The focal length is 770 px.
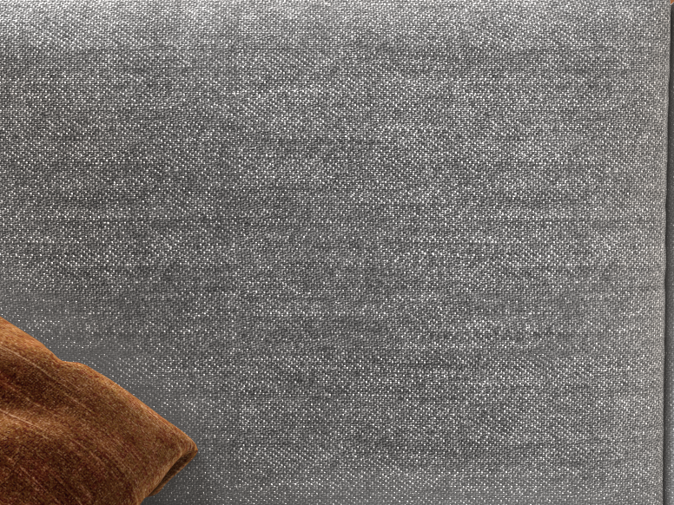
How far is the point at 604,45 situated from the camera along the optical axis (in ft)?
3.85

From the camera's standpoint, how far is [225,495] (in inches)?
46.1

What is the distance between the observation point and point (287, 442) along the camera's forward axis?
117 centimetres

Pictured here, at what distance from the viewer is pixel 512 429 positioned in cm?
117

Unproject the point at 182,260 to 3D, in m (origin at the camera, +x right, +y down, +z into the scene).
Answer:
(-0.23, 0.01, 1.15)

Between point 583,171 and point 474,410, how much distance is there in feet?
1.30

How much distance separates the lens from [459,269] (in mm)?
1161

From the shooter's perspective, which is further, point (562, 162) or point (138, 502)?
point (562, 162)

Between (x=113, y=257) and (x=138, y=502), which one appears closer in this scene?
(x=138, y=502)

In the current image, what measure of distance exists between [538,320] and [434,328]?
0.16 meters

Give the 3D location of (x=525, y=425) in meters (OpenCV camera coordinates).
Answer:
(0.29, 0.26, 1.17)

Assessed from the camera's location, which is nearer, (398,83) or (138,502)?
(138,502)

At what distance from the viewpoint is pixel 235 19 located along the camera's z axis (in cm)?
118

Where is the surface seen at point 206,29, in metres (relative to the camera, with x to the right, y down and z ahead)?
(-0.20, -0.34, 1.17)

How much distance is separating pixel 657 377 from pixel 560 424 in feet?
0.56

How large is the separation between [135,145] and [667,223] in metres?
0.83

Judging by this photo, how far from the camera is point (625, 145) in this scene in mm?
1174

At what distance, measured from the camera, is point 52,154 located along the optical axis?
1143 millimetres

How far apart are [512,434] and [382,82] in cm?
57

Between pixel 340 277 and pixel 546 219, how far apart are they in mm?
321

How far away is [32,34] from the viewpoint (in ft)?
3.80
